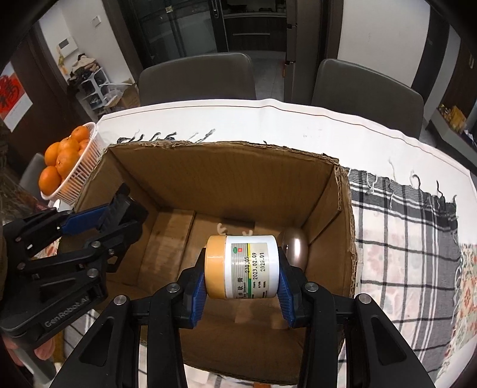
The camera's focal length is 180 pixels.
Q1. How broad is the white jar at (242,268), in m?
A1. 0.039 m

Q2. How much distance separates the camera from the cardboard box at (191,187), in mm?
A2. 199 mm

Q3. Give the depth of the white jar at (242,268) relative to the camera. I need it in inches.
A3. 3.6 in

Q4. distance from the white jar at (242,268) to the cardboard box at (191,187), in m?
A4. 0.133 m

